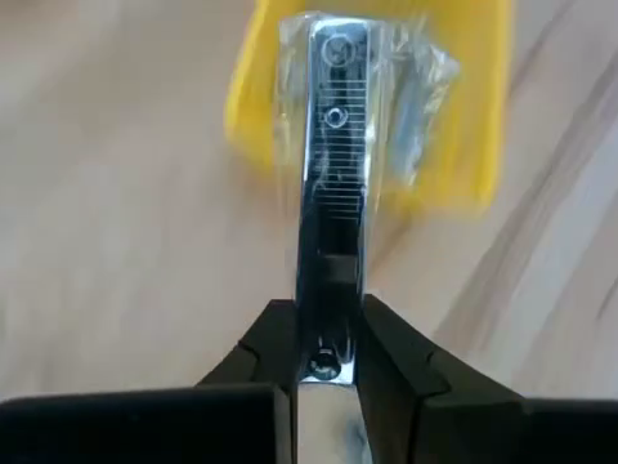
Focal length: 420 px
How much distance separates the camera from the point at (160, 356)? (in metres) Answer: 0.175 metres.
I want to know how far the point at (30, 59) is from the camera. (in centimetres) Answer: 18.9 centimetres.
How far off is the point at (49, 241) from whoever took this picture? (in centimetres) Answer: 17.4 centimetres.
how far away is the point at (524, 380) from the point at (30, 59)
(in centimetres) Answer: 28.5 centimetres.
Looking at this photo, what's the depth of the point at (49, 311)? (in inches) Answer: 6.6 inches.
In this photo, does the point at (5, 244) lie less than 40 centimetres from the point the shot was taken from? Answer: Yep.
